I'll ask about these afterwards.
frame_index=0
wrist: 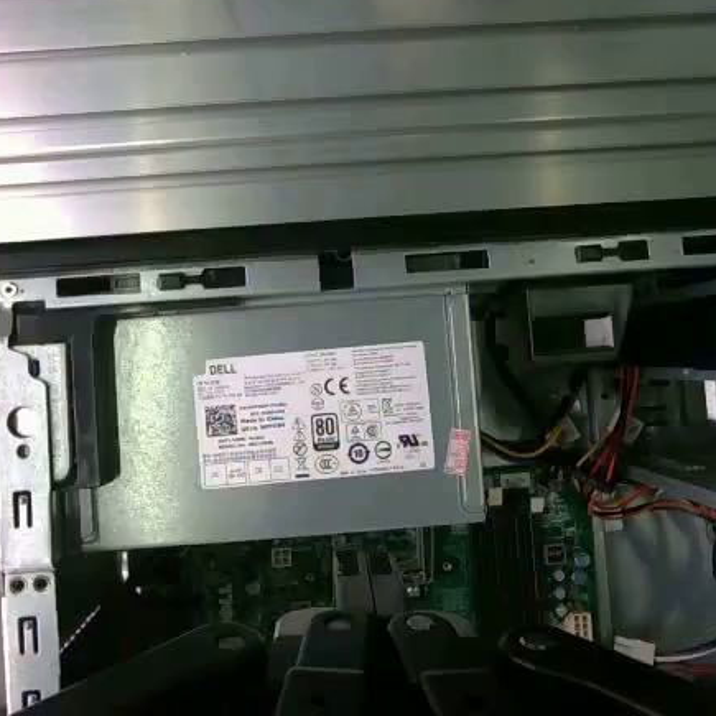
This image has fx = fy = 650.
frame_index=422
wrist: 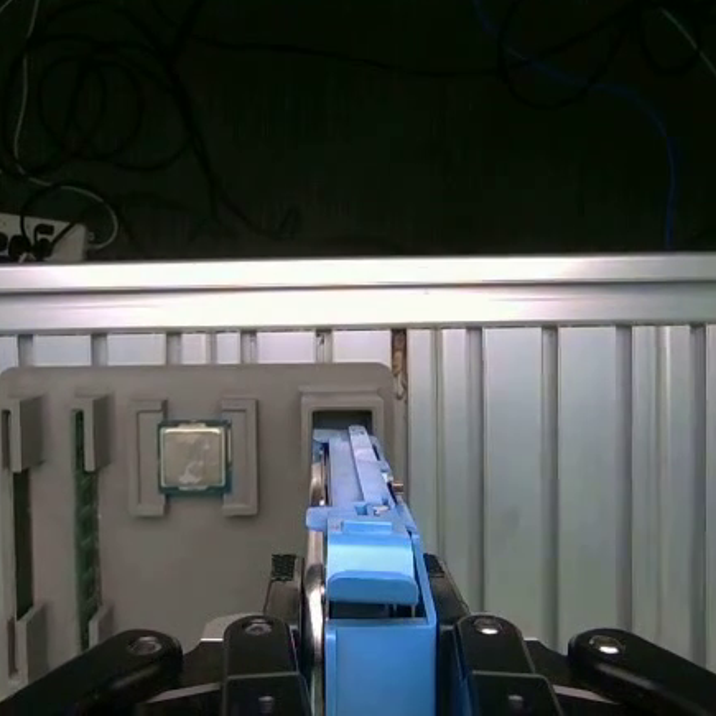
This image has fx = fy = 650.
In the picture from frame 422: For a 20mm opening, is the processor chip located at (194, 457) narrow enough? no
